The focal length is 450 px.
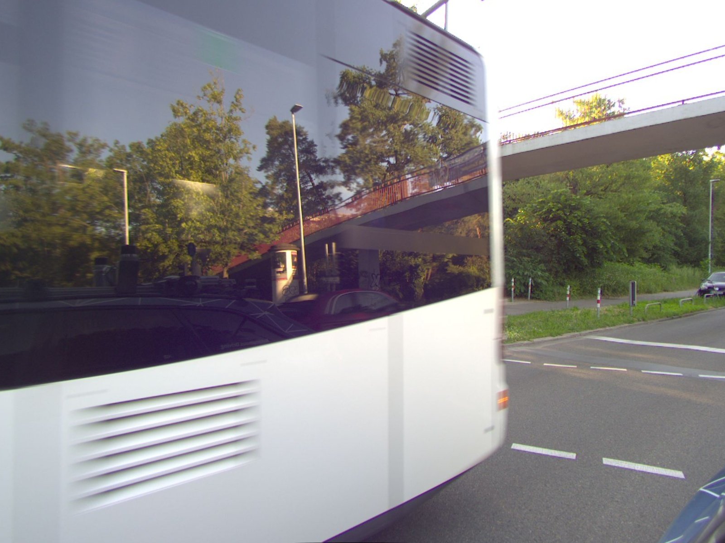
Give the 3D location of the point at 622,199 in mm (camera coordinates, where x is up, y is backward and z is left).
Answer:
(3402, -22327, -12739)

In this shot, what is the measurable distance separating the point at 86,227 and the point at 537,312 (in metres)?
14.2

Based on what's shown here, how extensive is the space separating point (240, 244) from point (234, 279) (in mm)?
123

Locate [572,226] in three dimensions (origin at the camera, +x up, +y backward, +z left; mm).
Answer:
(2068, -21244, -9793)

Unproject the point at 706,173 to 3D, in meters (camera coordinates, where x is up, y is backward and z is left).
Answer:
(9.23, -44.28, -33.31)

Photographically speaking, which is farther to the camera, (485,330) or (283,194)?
(485,330)

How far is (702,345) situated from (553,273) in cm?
1218

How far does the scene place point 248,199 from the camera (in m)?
1.63

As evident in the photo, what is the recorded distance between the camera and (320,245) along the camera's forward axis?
186 centimetres

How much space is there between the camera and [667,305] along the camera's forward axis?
1661 centimetres

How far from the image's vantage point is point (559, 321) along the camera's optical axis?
39.1ft

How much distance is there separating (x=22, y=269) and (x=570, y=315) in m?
13.7

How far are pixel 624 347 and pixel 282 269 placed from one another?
30.0 ft

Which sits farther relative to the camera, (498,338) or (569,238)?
(569,238)

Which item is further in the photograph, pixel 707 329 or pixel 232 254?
pixel 707 329

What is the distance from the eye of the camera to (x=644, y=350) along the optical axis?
848 centimetres

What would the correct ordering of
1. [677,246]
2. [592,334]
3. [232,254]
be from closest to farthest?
[232,254] < [592,334] < [677,246]

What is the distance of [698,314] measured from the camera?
15.4m

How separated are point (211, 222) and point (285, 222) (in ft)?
1.13

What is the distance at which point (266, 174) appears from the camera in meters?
1.70

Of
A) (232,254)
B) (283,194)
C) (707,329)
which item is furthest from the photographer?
(707,329)

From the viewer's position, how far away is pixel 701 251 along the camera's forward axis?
1442 inches

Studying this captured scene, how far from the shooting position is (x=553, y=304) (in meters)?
17.0
